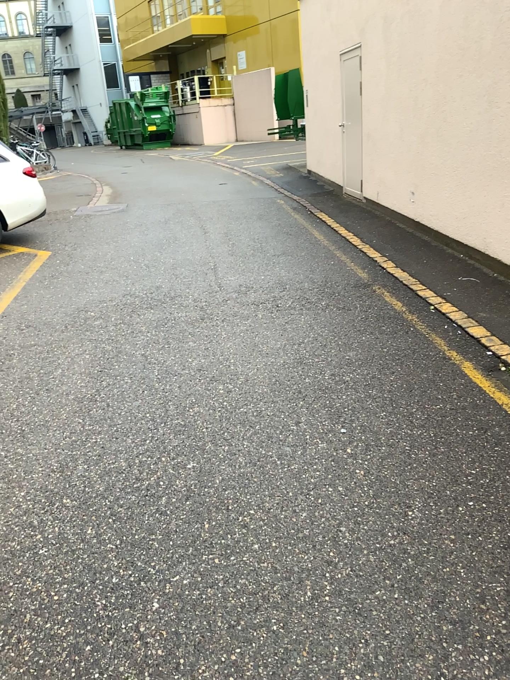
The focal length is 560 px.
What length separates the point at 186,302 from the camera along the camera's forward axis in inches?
184

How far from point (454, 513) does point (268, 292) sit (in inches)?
113

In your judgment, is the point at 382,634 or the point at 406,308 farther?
the point at 406,308

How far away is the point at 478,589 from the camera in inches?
74.8

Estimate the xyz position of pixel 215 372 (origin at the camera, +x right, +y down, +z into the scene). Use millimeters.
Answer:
(-241, 245, 3525)

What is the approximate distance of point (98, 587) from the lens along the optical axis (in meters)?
1.99

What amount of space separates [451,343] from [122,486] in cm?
237

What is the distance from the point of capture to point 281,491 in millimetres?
2434

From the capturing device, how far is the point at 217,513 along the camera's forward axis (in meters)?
2.32

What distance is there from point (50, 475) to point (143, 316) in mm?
1993

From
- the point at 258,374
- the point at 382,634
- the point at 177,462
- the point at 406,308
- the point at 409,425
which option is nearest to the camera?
the point at 382,634

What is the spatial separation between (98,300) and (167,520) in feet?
9.41

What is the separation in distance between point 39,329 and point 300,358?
2026 millimetres

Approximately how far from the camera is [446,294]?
456 cm

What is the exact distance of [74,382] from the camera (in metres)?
3.47

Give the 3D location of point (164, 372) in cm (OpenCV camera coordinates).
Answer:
(-56, 25, 356)

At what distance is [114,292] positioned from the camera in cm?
494

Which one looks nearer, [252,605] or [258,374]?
[252,605]

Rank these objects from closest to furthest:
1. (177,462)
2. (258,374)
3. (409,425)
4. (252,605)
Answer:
(252,605) < (177,462) < (409,425) < (258,374)

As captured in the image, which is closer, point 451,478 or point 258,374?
point 451,478

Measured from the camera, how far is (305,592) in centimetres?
192

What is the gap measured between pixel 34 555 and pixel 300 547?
1.01m

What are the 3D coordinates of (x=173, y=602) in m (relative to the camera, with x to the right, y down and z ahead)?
(-0.27, 0.91, 1.91)
